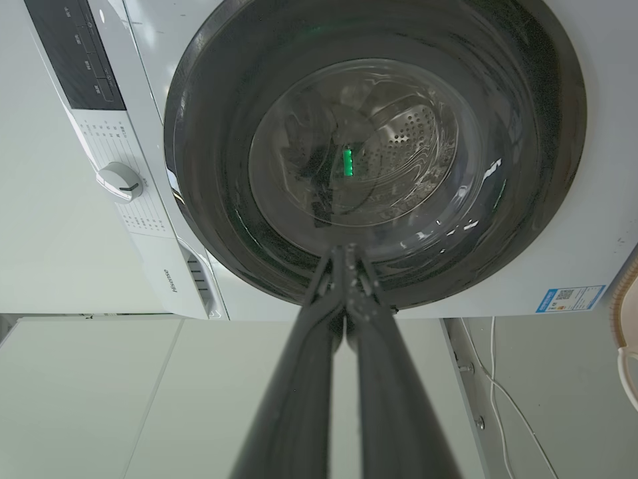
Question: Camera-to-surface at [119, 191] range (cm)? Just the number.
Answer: 46.9

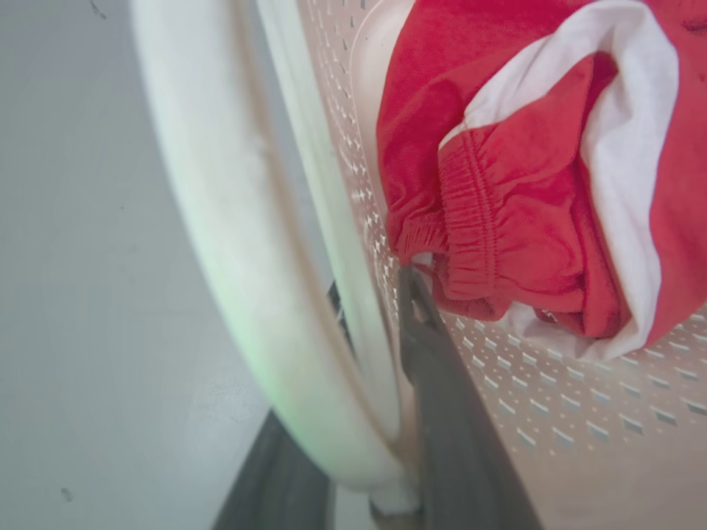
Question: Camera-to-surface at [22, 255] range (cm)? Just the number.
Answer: 32.5

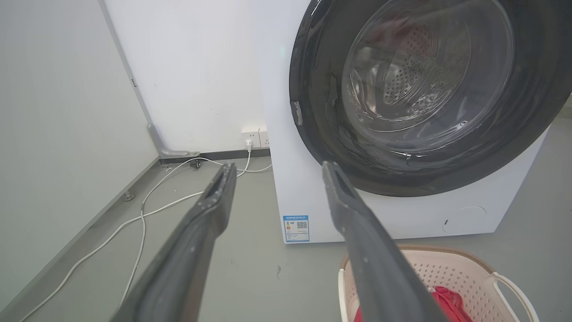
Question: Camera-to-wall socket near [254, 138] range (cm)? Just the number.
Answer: 119.7

